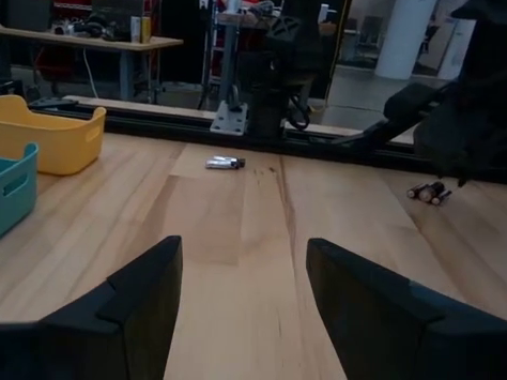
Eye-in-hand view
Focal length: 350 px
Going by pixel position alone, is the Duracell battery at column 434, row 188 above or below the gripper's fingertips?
In the picture, the Duracell battery at column 434, row 188 is above the gripper's fingertips.
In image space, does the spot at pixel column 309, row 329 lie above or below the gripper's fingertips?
In the image, the spot at pixel column 309, row 329 is below the gripper's fingertips.
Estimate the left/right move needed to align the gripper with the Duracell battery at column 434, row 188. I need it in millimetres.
From here, 267 millimetres right.
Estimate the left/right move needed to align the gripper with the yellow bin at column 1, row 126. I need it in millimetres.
From here, 234 millimetres left.
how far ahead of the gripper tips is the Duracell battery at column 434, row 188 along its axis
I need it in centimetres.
Still 31.0 centimetres.
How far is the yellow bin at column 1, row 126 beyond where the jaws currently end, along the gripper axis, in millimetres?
268 millimetres from the fingertips.
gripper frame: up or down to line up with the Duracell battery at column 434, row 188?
Shift down.
